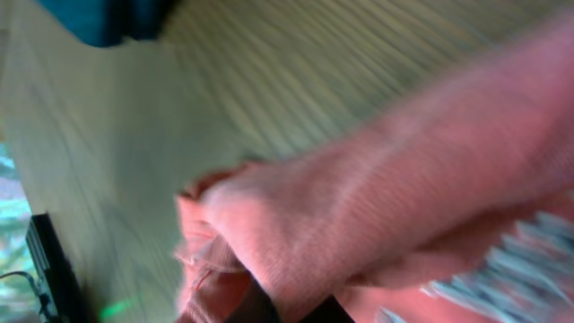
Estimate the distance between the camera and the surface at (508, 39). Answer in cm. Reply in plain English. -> The camera sees the surface at (508, 39) at a depth of 13.0 cm.
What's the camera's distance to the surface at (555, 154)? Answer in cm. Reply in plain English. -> In this image, the depth of the surface at (555, 154) is roughly 11.7 cm.
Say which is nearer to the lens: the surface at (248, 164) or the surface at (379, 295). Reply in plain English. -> The nearer to the camera, of the surface at (248, 164) and the surface at (379, 295), is the surface at (379, 295).
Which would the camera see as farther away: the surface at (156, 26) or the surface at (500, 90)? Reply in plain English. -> Of the pair the surface at (156, 26) and the surface at (500, 90), the one farther out is the surface at (156, 26).
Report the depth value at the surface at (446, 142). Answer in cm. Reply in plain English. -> The distance between the lens and the surface at (446, 142) is 12.6 cm.
